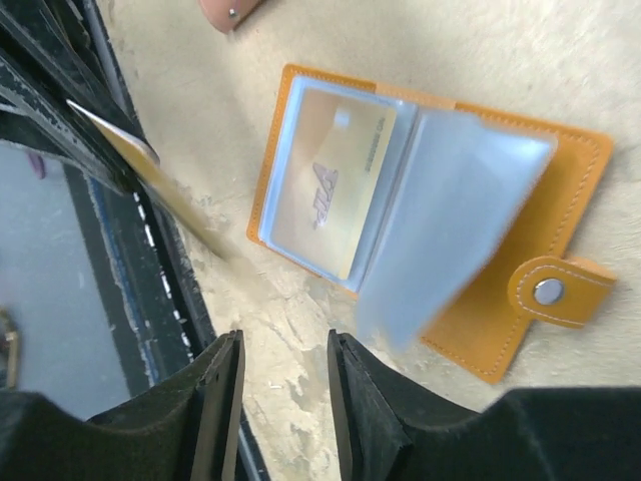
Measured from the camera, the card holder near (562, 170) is 15.3 centimetres away.
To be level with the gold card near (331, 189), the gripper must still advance 9.7 centimetres.
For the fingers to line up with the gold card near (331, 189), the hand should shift 2.3 centimetres to the right.
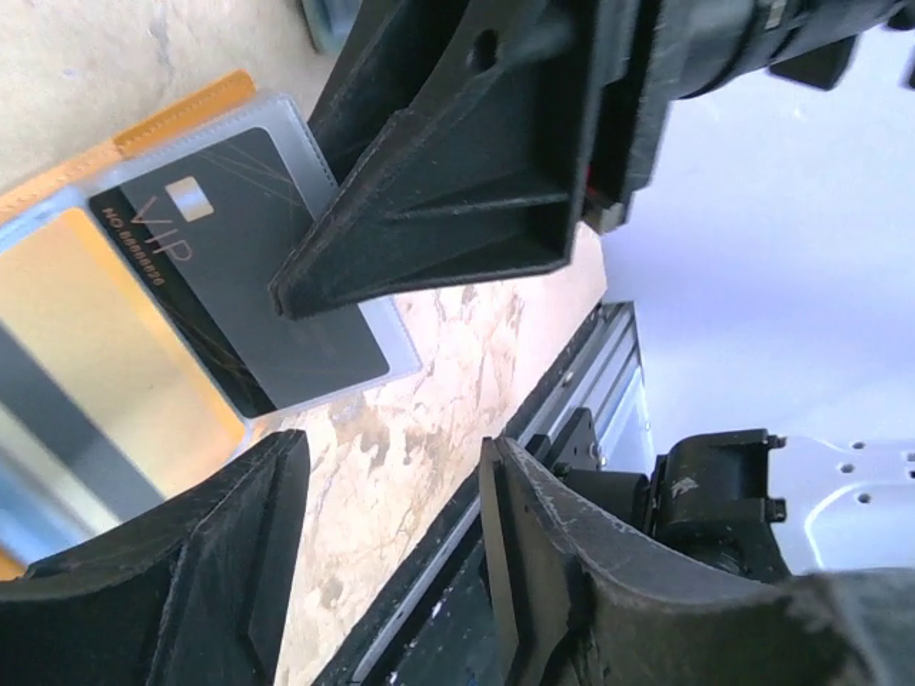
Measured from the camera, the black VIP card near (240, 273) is 17.2 centimetres away.
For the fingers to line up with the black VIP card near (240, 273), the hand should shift 4.4 centimetres to the left.
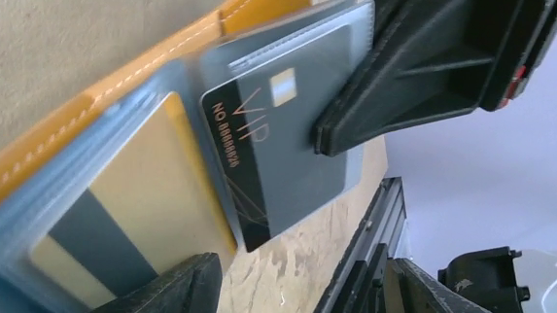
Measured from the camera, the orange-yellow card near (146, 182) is 11.1 centimetres away.
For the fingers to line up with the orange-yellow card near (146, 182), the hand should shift 3.9 centimetres to the left.
